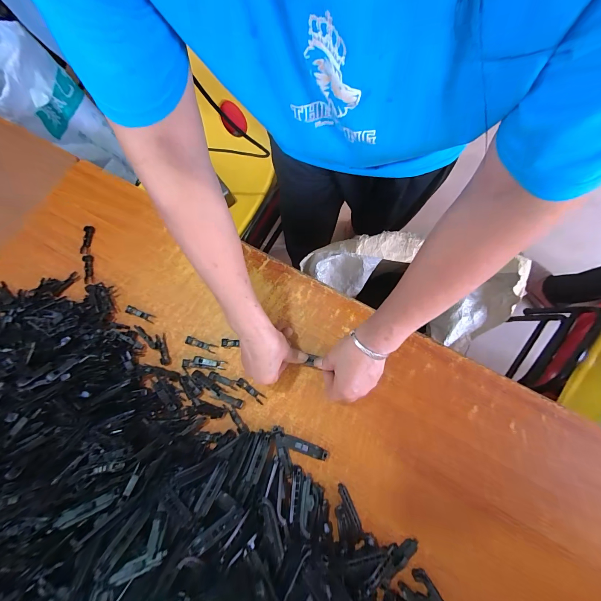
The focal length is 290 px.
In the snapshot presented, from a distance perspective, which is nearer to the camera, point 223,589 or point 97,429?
point 223,589

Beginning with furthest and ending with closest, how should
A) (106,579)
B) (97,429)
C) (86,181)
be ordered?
1. (86,181)
2. (97,429)
3. (106,579)

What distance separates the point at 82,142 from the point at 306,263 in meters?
0.936

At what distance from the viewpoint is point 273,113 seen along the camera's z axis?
281mm

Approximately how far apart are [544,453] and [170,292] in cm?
65.0

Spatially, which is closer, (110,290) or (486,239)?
(486,239)

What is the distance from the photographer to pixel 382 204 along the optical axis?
643 millimetres

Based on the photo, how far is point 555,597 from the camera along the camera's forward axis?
15.73 inches

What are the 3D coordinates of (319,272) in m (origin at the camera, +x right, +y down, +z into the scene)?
(0.036, -0.055, 0.564)

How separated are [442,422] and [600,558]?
26.5 cm

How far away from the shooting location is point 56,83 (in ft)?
2.865

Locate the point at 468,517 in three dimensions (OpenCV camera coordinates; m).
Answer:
(0.243, 0.313, 0.423)

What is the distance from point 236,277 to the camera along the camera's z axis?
356mm

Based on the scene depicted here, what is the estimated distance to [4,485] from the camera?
36.5 cm

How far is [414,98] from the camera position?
22.2cm

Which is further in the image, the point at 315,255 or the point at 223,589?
the point at 315,255

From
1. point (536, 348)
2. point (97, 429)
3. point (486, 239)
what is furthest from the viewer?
point (536, 348)

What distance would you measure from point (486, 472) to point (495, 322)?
10.70 inches

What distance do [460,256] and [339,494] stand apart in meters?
0.378

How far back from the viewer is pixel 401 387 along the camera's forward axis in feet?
1.540

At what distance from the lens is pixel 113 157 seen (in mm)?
1013

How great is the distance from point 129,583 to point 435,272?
495 mm

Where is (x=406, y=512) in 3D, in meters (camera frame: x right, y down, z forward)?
(0.156, 0.311, 0.427)
